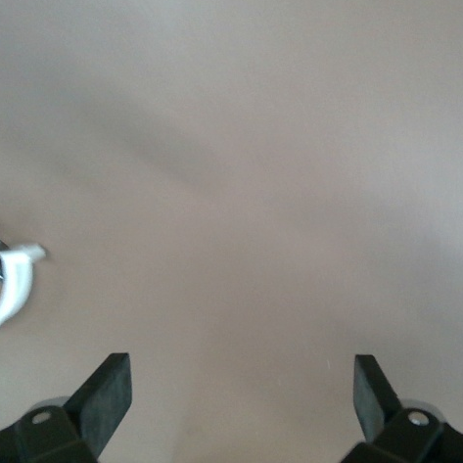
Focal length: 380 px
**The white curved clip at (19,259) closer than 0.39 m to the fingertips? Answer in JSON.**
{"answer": true}

